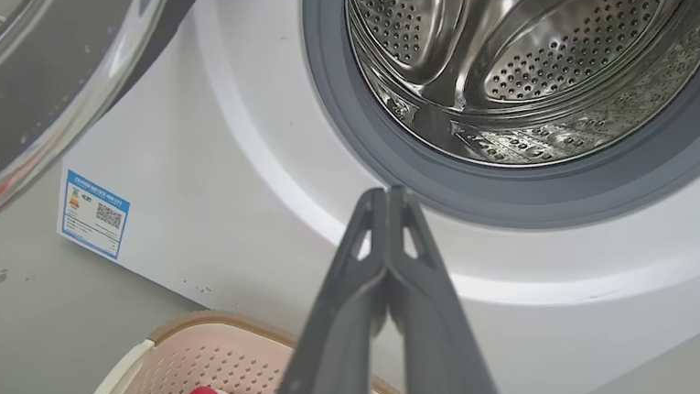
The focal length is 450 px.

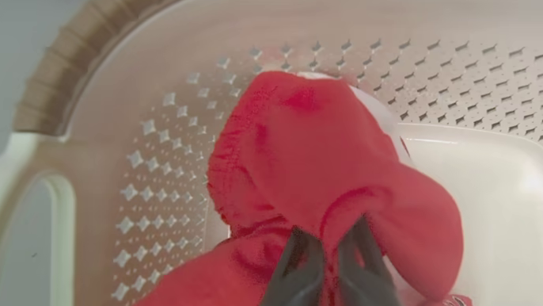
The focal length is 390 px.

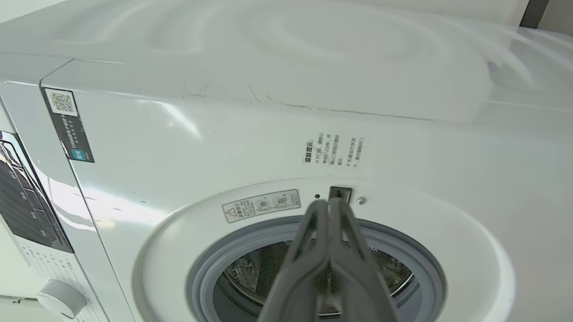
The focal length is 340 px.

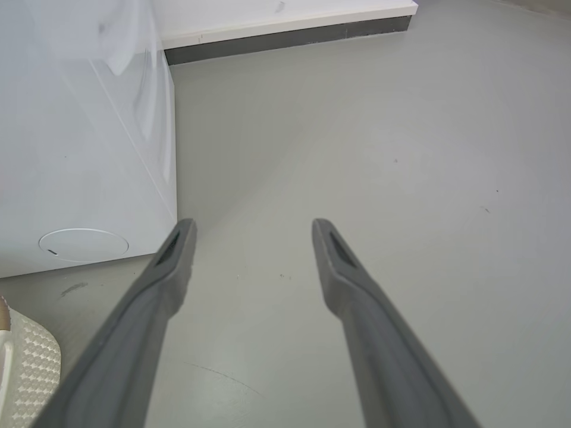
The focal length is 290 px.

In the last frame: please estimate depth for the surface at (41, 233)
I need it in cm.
roughly 33.0 cm

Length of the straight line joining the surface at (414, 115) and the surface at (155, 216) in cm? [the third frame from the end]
roughly 16.0 cm

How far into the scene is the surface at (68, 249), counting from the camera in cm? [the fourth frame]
roughly 37.7 cm

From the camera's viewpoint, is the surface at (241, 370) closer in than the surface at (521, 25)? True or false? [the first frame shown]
true

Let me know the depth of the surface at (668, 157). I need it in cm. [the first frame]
roughly 32.8 cm

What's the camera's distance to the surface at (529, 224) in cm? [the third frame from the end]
roughly 24.6 cm

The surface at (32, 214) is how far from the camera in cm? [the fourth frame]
roughly 29.8 cm

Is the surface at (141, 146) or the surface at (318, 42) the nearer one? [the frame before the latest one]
the surface at (141, 146)

